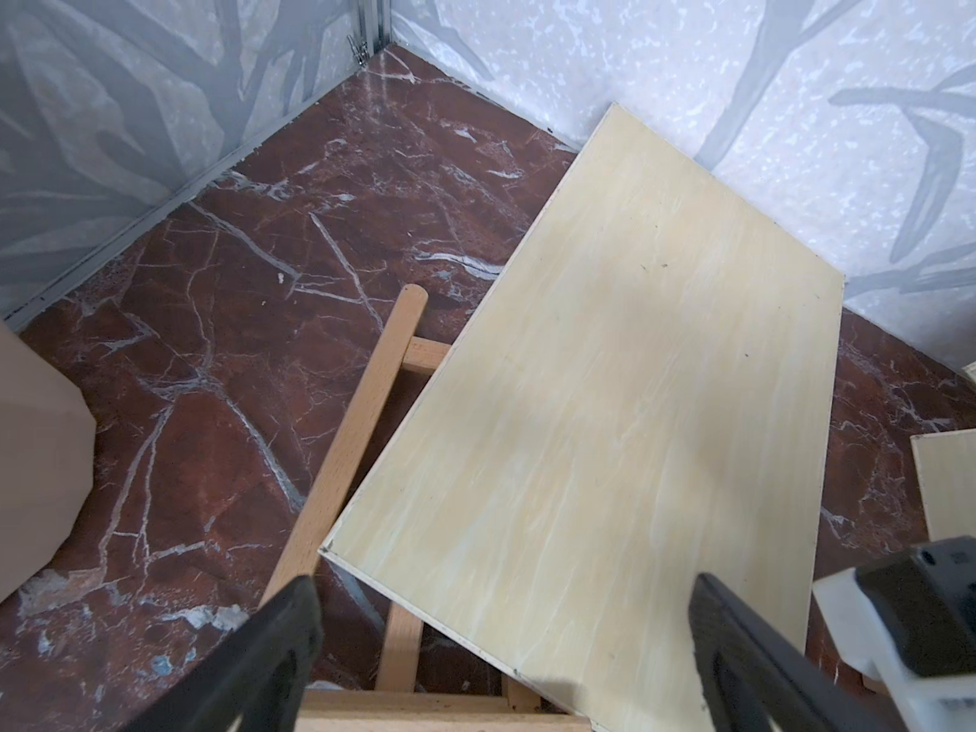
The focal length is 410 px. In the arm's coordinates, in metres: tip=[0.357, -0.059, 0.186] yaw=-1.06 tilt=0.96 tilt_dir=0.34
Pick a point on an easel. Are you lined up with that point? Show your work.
Easel: at (389, 707)
Where the gripper would land if it went straight down: (440, 591)
Offset right in the image ≈ -0.021 m
Offset up in the image ≈ -0.044 m
Image right, in the arm's axes = (cos(yaw), sin(yaw)) = (cos(-1.06), sin(-1.06)) = (0.489, -0.872)
Image up, in the arm's axes = (-sin(yaw), cos(yaw)) = (0.872, 0.489)
Move = offset right · image right + offset up · image up = -0.021 · (0.489, -0.872) + (-0.044) · (0.872, 0.489) = (-0.049, -0.003) m
Target = tip + move = (0.357, -0.059) + (-0.049, -0.003) = (0.308, -0.062) m
Distance to move = √((-0.049)² + (-0.003)²) = 0.049 m
Lined up (within 0.02 m)? 0.049 ≥ 0.02, so no
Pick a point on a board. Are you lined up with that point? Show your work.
Board: at (604, 455)
Where the gripper would land if it went straight down: (440, 591)
Offset right in the image ≈ 0.104 m
Offset up in the image ≈ 0.076 m
Image right, in the arm's axes = (cos(yaw), sin(yaw)) = (cos(-1.06), sin(-1.06)) = (0.489, -0.872)
Image up, in the arm's axes = (-sin(yaw), cos(yaw)) = (0.872, 0.489)
Move = offset right · image right + offset up · image up = 0.104 · (0.489, -0.872) + 0.076 · (0.872, 0.489) = (0.117, -0.054) m
Target = tip + move = (0.357, -0.059) + (0.117, -0.054) = (0.474, -0.113) m
Distance to move = √(0.117² + (-0.054)²) = 0.129 m
Lined up (within 0.02 m)? 0.129 ≥ 0.02, so no
